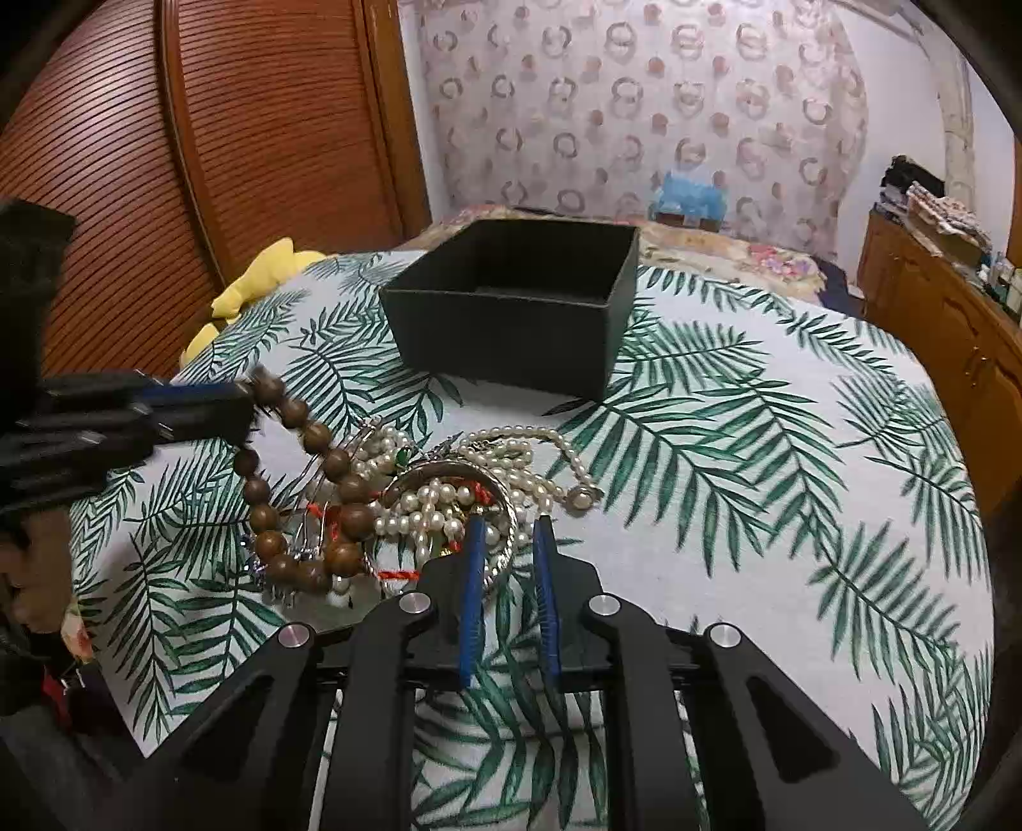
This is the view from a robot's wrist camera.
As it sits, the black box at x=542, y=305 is 2.3 inches tall.
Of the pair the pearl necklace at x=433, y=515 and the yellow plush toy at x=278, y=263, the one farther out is the yellow plush toy.
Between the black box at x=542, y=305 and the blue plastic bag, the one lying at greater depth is the blue plastic bag.
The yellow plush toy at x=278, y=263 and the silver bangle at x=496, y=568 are 29.4 inches apart.
